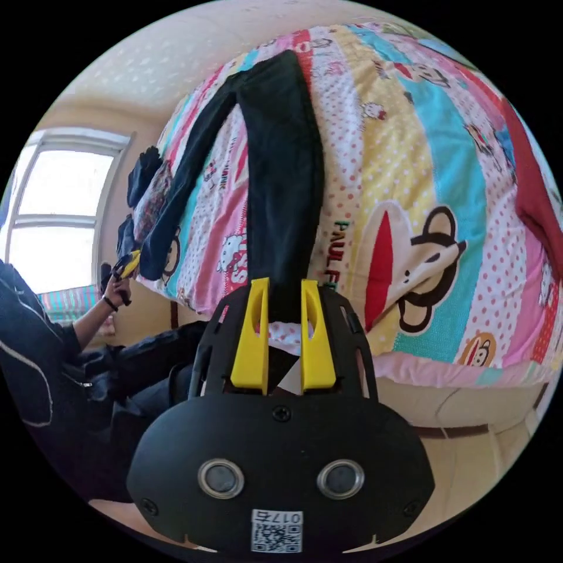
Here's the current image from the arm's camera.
[request] Give me the depth of the point at (x=343, y=285). Use inches.
[reply] 7.2 inches
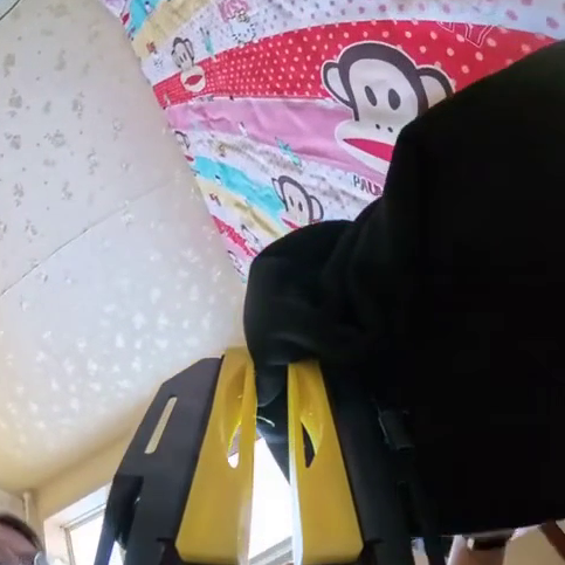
[request] Give me the depth of the point at (x=95, y=247). Use inches.
[reply] 48.6 inches
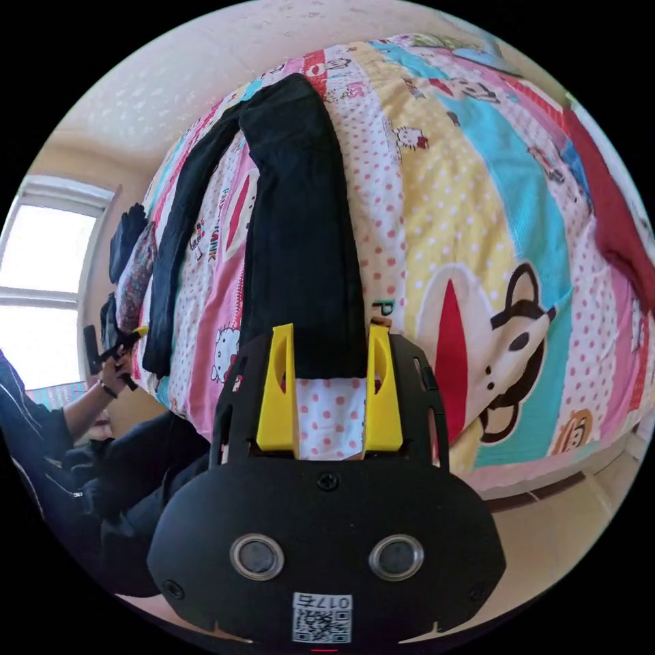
[request] Give me the depth of the point at (x=458, y=194). Use inches.
[reply] 4.6 inches
